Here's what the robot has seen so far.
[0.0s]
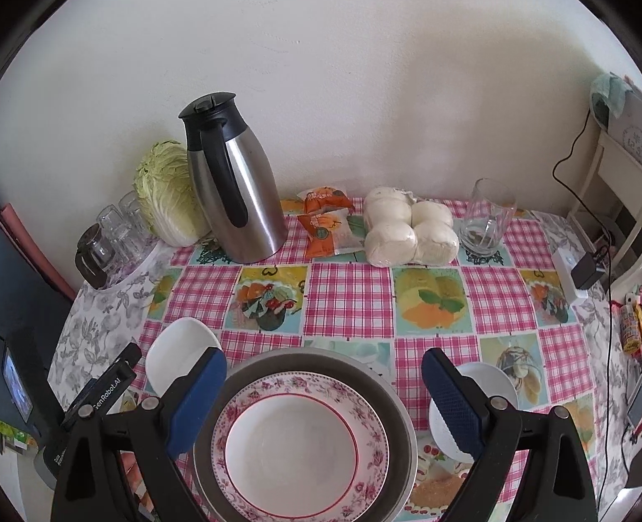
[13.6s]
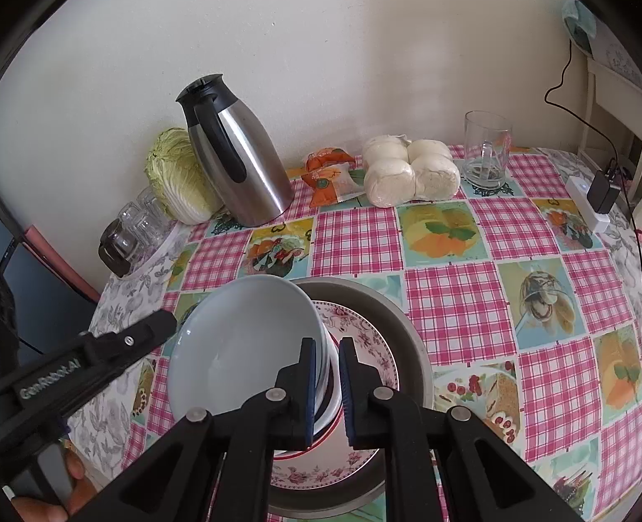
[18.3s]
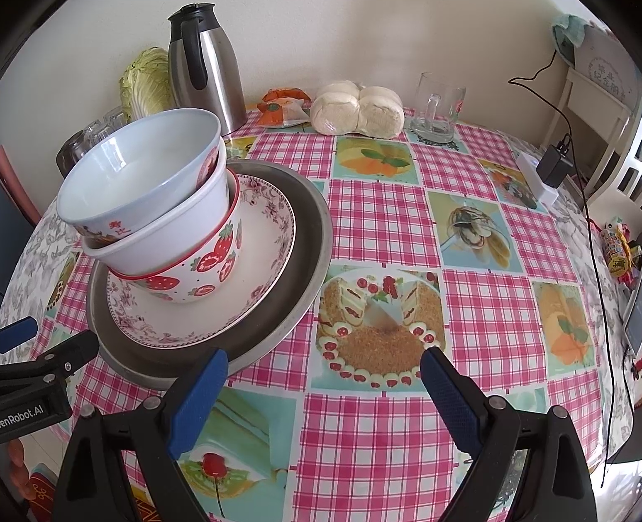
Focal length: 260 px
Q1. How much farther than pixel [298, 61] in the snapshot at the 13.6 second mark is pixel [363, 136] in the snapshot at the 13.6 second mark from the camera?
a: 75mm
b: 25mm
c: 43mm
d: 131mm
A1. d

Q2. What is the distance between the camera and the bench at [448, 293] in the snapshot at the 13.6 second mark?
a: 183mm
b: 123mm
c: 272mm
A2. c

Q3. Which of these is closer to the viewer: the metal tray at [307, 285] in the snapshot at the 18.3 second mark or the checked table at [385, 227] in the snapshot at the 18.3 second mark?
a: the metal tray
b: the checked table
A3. a

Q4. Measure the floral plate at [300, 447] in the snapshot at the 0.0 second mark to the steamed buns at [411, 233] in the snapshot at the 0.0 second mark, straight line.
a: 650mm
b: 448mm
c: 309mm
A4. c

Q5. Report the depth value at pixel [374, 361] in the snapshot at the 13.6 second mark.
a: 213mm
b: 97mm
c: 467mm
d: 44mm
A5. a

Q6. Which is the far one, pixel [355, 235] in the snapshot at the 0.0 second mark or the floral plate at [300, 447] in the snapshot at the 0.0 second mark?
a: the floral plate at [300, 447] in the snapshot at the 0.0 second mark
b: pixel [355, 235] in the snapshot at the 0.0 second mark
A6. b

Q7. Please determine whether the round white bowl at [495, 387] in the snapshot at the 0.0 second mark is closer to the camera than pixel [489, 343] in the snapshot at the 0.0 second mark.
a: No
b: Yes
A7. b

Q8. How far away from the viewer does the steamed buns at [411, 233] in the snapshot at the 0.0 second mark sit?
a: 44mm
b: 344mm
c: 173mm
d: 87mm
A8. b

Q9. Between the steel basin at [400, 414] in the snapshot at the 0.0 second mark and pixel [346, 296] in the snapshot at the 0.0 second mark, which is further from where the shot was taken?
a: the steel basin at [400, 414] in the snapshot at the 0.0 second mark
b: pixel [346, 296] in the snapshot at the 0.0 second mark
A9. b

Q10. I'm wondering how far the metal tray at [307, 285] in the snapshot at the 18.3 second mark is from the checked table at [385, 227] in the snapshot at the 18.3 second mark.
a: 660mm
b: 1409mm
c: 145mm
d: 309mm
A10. c

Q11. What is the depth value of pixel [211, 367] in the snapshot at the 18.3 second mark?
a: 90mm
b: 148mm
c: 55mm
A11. a

